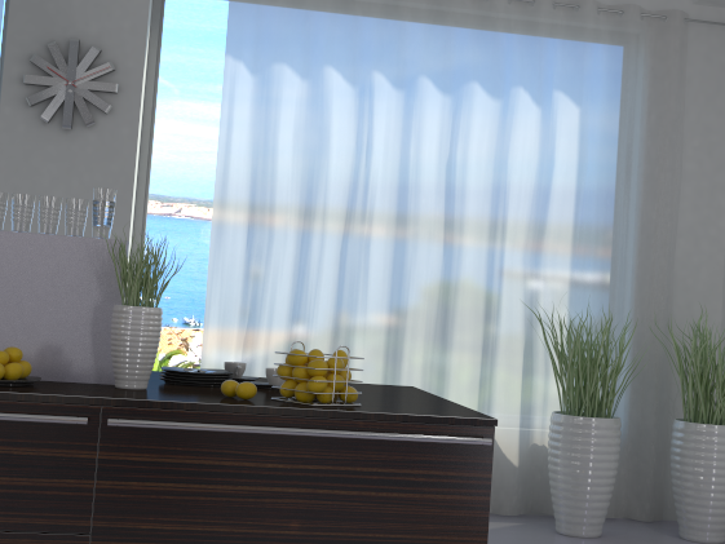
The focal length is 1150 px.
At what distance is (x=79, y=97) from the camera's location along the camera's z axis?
6.34 meters

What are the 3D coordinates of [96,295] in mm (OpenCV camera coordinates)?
(-819, 71, 3562)

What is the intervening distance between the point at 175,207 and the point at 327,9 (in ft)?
4.80

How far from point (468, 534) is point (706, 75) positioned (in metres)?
4.70

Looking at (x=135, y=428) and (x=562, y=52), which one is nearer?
(x=135, y=428)

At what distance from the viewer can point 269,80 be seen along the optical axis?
6621mm

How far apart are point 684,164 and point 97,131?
139 inches

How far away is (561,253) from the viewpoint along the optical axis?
22.4 feet

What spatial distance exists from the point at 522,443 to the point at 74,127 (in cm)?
314

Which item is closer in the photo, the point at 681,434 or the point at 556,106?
the point at 681,434

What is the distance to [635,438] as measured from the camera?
22.6 ft

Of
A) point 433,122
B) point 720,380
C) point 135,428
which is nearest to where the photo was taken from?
point 135,428

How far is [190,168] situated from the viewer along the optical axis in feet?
22.1

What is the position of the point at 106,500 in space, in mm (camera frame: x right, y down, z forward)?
(-680, 608, 3093)

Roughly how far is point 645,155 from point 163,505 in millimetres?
4676

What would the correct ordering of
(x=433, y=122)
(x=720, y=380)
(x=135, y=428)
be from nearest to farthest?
1. (x=135, y=428)
2. (x=720, y=380)
3. (x=433, y=122)

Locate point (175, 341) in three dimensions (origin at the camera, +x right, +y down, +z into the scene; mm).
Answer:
(-1085, 403, 6702)

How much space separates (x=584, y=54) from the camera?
6852mm

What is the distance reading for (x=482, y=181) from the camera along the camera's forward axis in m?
6.76

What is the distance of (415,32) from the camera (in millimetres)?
6748

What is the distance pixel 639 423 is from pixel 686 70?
2.21 metres

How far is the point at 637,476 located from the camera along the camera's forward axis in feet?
22.6

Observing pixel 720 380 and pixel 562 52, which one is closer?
pixel 720 380
